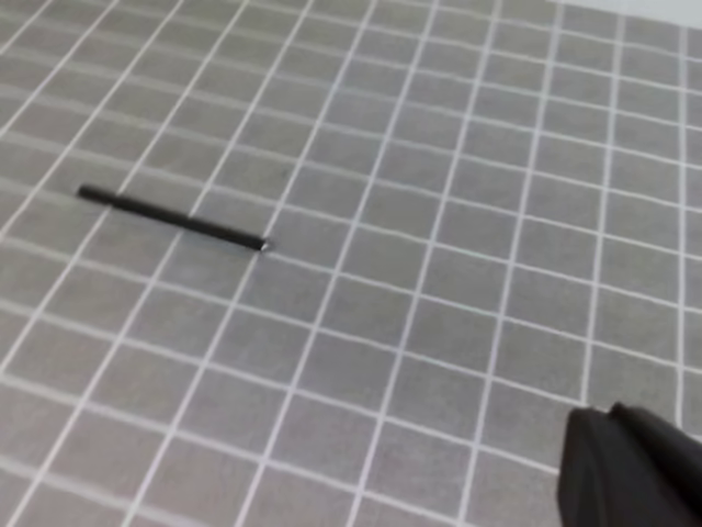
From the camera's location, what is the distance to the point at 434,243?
0.413 meters

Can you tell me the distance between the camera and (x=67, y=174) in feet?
1.420

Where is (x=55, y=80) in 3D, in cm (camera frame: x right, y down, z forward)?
(-20.4, -14.5, 48.2)

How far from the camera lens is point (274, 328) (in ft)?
1.224

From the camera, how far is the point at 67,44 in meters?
0.506

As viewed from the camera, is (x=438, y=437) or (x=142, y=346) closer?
(x=438, y=437)

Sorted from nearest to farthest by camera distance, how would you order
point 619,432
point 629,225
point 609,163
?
point 619,432
point 629,225
point 609,163

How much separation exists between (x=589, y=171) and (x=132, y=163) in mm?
306

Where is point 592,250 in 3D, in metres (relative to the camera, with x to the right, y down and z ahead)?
(0.156, -0.020, 0.415)

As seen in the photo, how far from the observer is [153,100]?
18.82 inches

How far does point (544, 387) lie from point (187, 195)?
24.5 centimetres

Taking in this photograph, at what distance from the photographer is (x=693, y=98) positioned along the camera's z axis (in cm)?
50.3

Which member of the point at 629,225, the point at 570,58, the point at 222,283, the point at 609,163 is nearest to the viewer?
the point at 222,283

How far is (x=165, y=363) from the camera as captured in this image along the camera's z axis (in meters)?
0.358

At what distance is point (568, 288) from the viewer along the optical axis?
1.303 ft

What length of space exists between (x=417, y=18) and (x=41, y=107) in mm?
298

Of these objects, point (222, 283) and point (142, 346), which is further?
point (222, 283)

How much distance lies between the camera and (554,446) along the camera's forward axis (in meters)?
0.340

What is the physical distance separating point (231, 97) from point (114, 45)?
4.19 inches

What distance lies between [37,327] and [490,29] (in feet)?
1.341

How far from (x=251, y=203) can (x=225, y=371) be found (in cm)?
12.0

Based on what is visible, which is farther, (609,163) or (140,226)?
(609,163)

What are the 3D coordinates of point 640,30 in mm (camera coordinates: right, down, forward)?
(245, -206, 550)
